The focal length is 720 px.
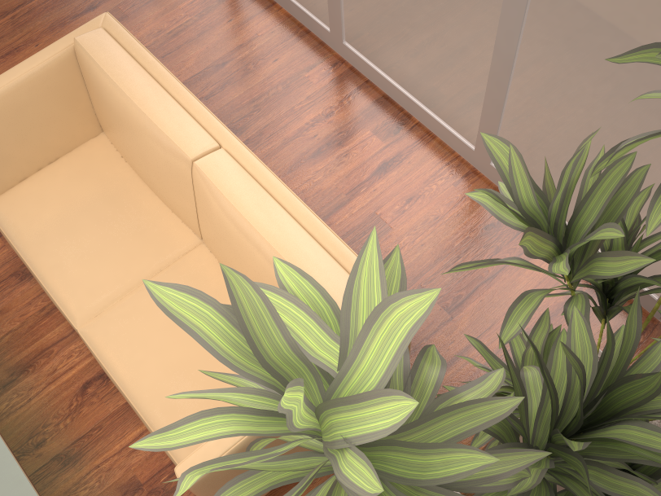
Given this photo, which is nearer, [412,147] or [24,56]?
[412,147]

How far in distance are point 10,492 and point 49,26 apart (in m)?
2.79

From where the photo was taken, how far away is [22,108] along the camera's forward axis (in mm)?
2868

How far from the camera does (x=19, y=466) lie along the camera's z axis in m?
2.26

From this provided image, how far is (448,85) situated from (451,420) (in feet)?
7.94

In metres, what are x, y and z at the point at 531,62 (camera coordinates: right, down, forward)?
(0.73, -0.67, 2.69)

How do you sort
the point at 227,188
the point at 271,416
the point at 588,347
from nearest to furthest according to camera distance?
1. the point at 271,416
2. the point at 588,347
3. the point at 227,188

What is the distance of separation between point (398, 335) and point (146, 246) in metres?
2.15

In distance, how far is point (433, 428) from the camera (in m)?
1.03

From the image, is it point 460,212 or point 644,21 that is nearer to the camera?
point 644,21

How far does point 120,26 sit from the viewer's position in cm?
290

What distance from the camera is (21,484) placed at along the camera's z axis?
2.23 meters

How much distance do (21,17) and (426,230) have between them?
263 cm

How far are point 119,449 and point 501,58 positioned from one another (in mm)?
2142

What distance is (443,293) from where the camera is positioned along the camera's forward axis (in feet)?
10.2

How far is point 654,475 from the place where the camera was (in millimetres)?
1898

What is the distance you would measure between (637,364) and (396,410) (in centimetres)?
80

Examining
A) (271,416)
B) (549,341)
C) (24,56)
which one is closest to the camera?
(271,416)

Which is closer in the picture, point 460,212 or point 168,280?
point 168,280

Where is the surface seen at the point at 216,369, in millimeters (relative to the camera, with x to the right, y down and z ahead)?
(-409, 433, 2536)

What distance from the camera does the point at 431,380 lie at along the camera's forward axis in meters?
1.33

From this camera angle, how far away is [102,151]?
3.10 meters

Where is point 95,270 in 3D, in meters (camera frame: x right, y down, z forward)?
(-0.91, 0.09, 2.78)
